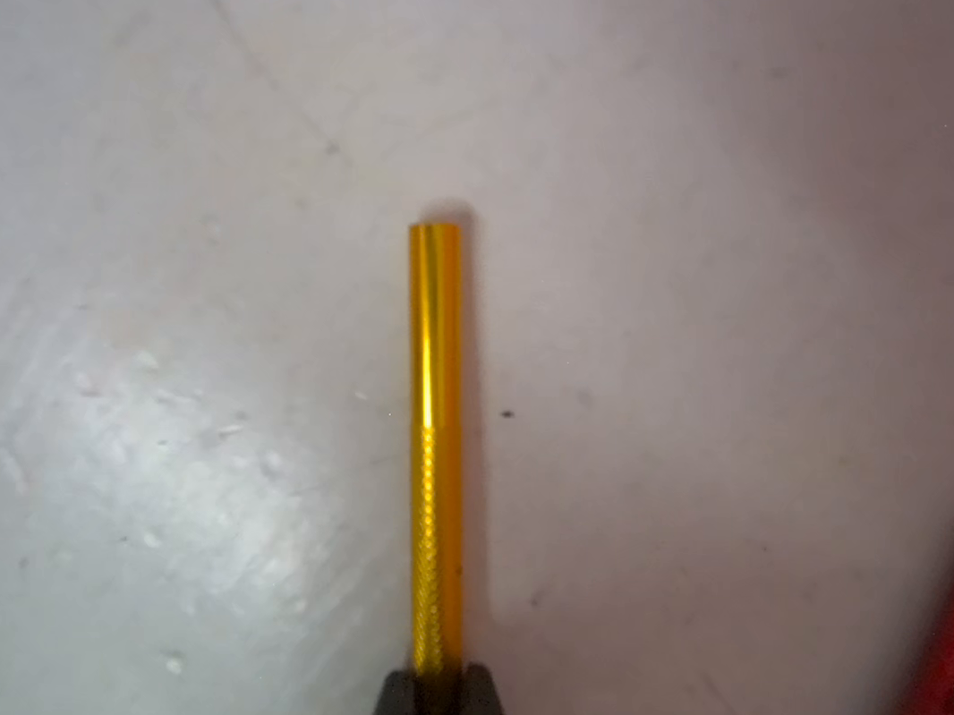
(1) So that the arms' paths don't cross, which object should the left-hand arm in the image handle, the red knife seen at (x=935, y=708) or the yellow carving knife seen at (x=438, y=429)?
Solution: the yellow carving knife
(2) Suppose a straight sweep across the picture passes the yellow carving knife seen at (x=438, y=429) and then the red knife seen at (x=935, y=708). Does it end on the left or right side?
Solution: right
